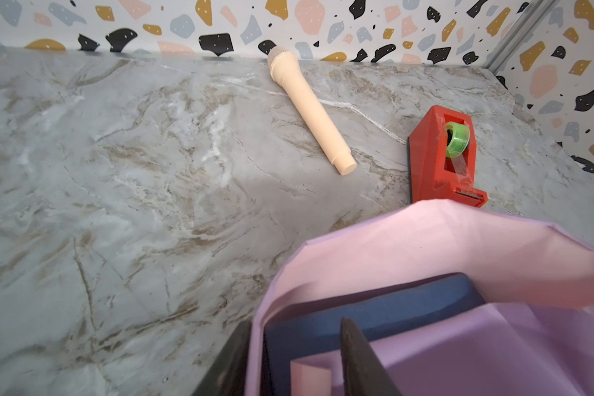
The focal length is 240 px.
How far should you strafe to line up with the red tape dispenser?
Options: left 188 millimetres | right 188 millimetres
right 188 millimetres
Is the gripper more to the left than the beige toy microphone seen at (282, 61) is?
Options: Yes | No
No
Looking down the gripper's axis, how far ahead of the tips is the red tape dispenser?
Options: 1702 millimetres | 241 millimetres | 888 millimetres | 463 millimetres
241 millimetres
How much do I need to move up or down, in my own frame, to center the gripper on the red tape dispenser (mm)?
Up 12 millimetres.
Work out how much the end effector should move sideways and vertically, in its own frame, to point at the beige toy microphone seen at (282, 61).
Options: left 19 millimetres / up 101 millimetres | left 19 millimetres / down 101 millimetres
left 19 millimetres / up 101 millimetres
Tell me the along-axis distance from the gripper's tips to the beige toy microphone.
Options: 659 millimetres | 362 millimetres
362 millimetres
